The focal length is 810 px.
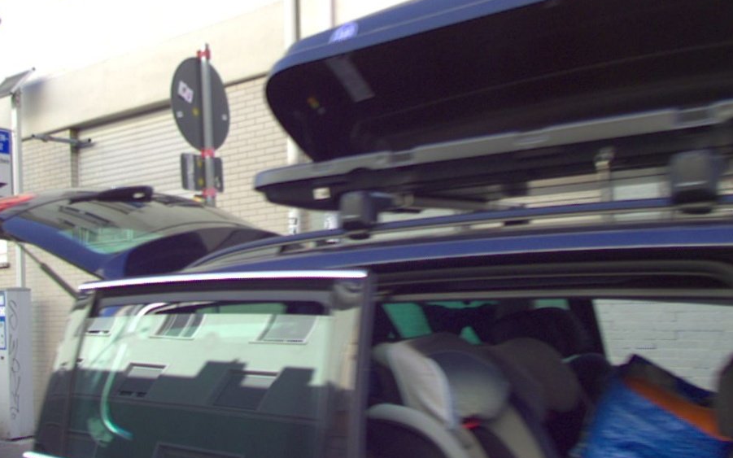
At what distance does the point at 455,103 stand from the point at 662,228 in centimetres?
122

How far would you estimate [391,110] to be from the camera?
116 inches

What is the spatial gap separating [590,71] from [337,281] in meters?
1.19

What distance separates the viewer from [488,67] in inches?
107

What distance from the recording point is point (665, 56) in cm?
250

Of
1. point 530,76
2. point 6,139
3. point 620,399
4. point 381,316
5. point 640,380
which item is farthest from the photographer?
point 6,139

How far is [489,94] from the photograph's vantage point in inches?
108

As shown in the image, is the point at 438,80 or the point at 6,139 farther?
the point at 6,139

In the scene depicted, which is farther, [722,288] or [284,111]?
[284,111]

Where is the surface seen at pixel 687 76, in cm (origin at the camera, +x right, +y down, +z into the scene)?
(90, -41, 254)

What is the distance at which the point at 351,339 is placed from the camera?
1.75 metres

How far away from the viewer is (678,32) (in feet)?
8.12

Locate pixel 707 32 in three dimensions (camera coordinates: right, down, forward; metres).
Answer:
(0.93, -0.52, 2.48)

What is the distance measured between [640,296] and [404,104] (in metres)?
1.35

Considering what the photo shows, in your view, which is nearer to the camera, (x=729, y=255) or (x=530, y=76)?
(x=729, y=255)

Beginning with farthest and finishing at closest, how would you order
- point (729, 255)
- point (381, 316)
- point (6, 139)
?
point (6, 139), point (381, 316), point (729, 255)

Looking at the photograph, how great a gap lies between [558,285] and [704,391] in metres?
0.58

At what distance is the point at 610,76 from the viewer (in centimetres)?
257

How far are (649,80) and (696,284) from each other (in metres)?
1.15

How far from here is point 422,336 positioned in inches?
81.4

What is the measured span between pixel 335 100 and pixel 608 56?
88 cm

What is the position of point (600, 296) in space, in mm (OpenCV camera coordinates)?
(481, 143, 1773)

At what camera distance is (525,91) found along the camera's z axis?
2.72 metres
